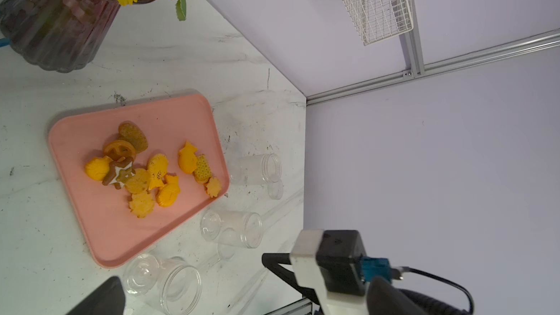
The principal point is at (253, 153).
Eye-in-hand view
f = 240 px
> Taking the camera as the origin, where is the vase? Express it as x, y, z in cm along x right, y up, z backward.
(-19.9, 13.3, -25.0)
